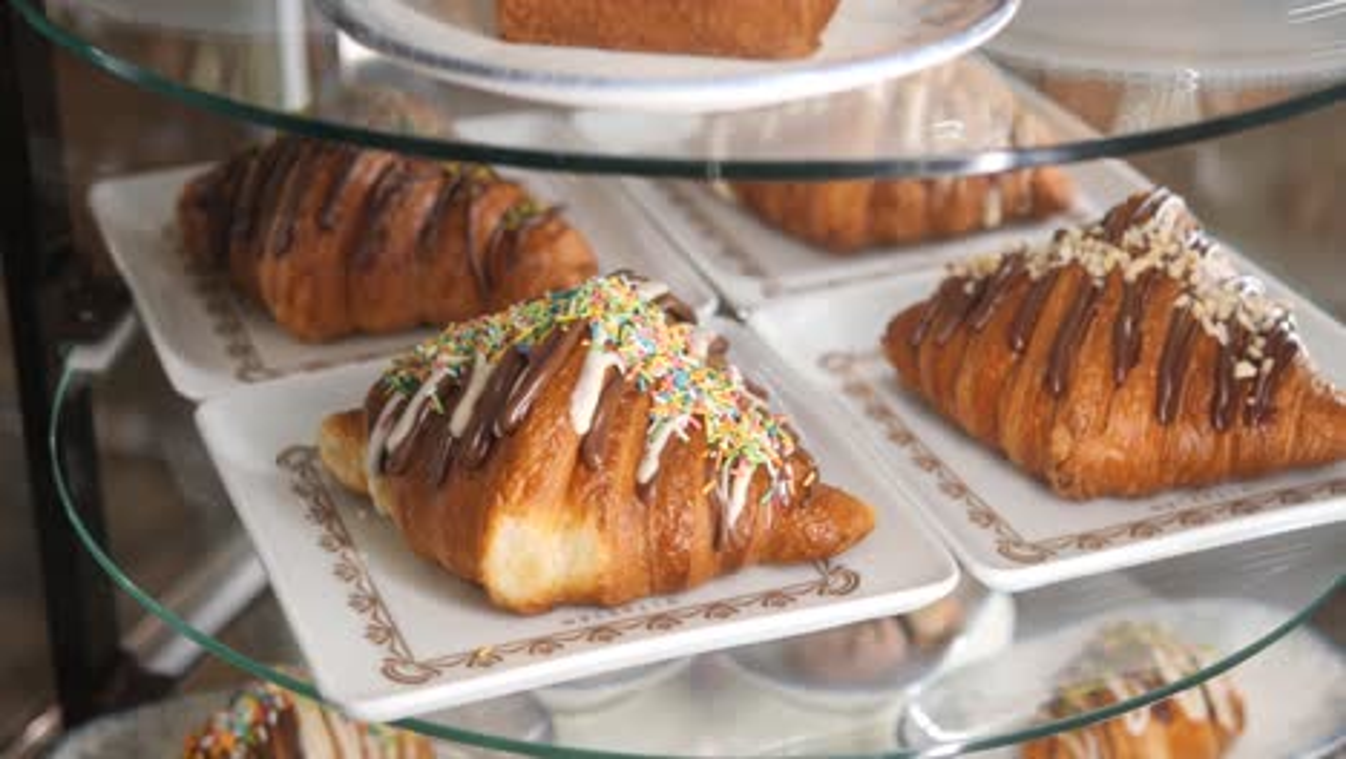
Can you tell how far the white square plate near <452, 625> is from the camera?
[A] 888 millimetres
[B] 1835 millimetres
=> A
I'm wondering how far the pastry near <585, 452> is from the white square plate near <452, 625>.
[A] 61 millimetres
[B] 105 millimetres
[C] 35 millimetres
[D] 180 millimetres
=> A
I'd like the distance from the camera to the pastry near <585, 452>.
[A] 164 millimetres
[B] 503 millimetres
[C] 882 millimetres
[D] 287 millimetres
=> C
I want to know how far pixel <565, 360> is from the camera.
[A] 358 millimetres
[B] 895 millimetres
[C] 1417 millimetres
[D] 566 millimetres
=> B
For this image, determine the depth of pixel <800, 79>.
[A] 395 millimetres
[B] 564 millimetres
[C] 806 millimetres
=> C
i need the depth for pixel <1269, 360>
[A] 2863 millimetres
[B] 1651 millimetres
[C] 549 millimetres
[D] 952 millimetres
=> D
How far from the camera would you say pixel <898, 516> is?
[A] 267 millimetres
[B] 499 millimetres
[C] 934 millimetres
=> C
